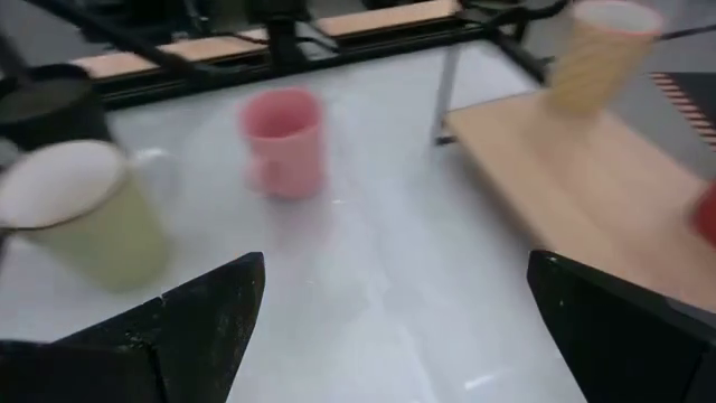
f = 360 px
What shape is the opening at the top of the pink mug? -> Round
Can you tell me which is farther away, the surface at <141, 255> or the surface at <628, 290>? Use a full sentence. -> Between the surface at <141, 255> and the surface at <628, 290>, the one lying at greater depth is the surface at <141, 255>.
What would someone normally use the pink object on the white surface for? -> Drinking beverages
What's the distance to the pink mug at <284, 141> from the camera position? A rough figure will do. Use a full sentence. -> Along the camera's viewing axis, the pink mug at <284, 141> is 0.34 m out.
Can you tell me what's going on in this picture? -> A blurry view between two dark gripper fingers shows several mugs of different colours on a white tabletop, with a raised wooden shelf on the right.
